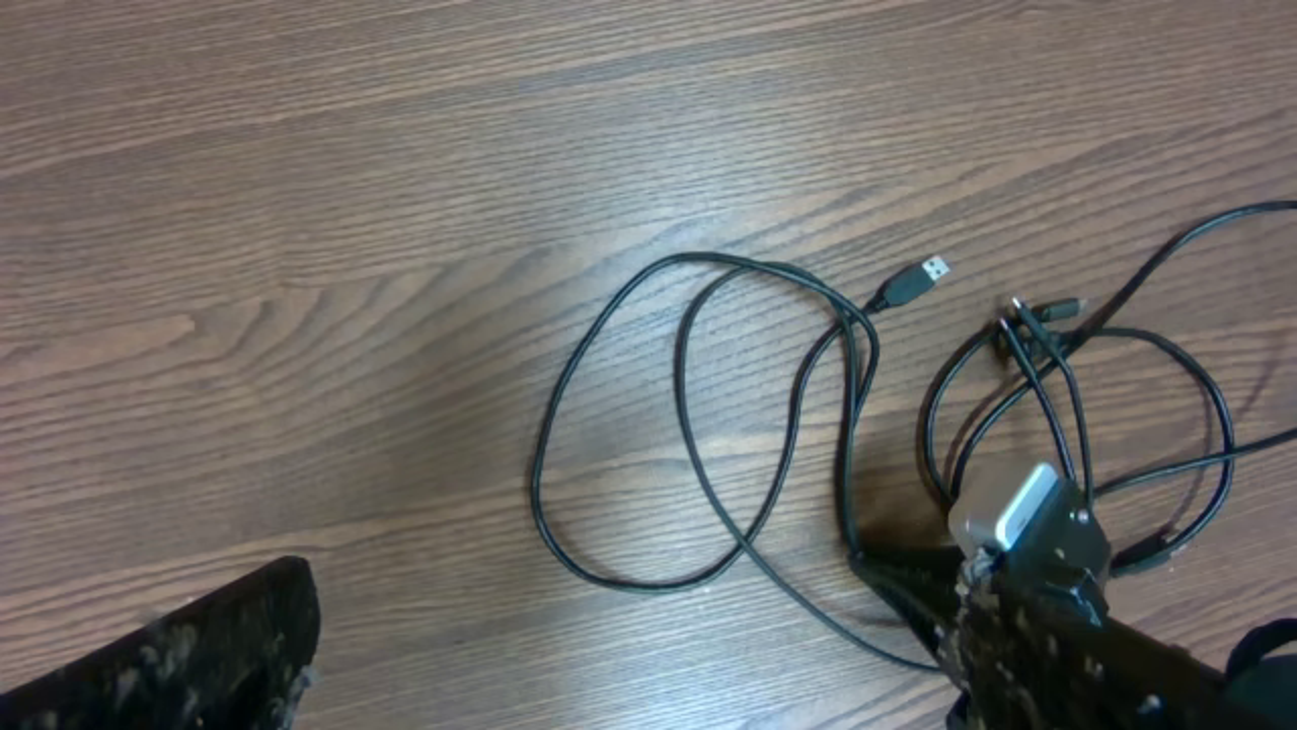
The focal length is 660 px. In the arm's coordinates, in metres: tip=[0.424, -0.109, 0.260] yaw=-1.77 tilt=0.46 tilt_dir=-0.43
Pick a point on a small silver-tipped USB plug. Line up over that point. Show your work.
Small silver-tipped USB plug: at (931, 272)
Where the gripper would land: (594, 422)
Gap right in the image ~ 0.186 m
Gap up in the image ~ 0.084 m
Image right, in the arm's axes = (cos(yaw), sin(yaw)) = (cos(-1.77), sin(-1.77)) = (-0.198, -0.980)
Image up, in the arm's axes = (-sin(yaw), cos(yaw)) = (0.980, -0.198)
Move = gap right * image right + gap up * image up = 0.186 * (-0.198, -0.980) + 0.084 * (0.980, -0.198) = (0.045, -0.199) m
Goal = tip + move = (0.424, -0.109) + (0.045, -0.199) = (0.469, -0.308) m
Distance to move = sqrt(0.045**2 + (-0.199)**2) = 0.204 m
Lined up to begin with (within 0.02 m)? 0.204 >= 0.02, so no
